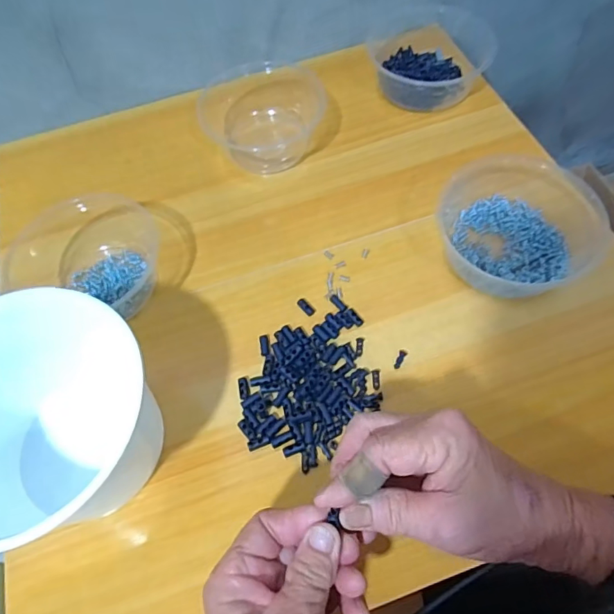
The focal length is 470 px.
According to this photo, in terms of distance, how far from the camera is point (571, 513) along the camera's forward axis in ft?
0.845

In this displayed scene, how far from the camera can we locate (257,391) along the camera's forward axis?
16.11 inches

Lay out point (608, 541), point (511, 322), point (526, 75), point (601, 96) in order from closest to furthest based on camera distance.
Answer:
point (608, 541) → point (511, 322) → point (526, 75) → point (601, 96)

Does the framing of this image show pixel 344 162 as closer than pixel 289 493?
No

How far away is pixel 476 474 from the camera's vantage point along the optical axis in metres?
0.254

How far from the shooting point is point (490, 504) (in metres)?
0.249

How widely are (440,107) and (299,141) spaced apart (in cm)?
18.2

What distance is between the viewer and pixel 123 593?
0.348 m

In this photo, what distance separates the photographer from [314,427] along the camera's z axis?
0.391 m

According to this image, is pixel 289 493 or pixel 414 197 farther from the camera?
pixel 414 197

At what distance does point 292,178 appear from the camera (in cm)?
53.5

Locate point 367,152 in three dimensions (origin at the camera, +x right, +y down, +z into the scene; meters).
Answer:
(0.070, -0.178, 0.546)

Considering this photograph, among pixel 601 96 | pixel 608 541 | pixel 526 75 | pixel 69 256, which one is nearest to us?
pixel 608 541

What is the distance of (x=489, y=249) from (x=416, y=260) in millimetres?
70

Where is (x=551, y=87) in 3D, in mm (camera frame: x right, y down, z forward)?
(428, -385, 832)

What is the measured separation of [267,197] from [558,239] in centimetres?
29.8

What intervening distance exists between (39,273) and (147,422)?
0.704 ft

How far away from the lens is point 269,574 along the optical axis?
0.889 ft

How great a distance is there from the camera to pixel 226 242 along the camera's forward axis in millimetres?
499

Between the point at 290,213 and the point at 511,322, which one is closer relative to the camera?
the point at 511,322

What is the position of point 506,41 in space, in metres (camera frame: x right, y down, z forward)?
(0.292, -0.388, 0.693)

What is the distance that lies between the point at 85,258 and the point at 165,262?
0.085m

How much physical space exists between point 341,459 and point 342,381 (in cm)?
12.3
